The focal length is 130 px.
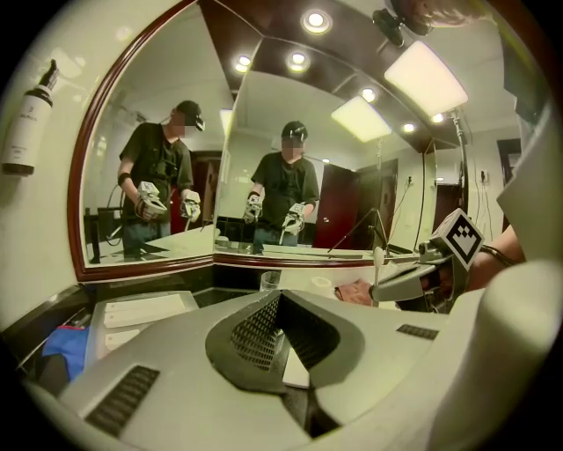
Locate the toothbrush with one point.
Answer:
[377, 268]

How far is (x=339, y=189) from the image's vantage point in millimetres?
1953

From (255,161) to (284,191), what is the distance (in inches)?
40.06

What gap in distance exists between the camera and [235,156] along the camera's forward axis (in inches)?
65.28

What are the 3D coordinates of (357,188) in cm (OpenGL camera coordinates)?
(133.0, 59.6, -199.8)

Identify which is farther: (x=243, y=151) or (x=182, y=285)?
(x=243, y=151)

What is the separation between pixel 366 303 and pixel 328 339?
0.50 meters

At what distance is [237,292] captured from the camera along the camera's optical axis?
423 mm

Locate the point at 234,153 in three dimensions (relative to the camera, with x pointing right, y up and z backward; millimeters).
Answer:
(-604, 957, -1647)

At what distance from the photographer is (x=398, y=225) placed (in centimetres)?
123.4

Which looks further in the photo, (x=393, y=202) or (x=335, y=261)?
(x=393, y=202)

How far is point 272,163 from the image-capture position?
100.7 cm

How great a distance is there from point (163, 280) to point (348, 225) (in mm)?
2305

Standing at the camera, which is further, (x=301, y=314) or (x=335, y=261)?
(x=335, y=261)

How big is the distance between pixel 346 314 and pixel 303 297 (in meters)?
0.04

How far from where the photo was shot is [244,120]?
141.7 cm

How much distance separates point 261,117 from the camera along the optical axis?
1.35m

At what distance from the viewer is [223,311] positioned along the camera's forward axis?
0.214ft

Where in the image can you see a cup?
[271, 280]
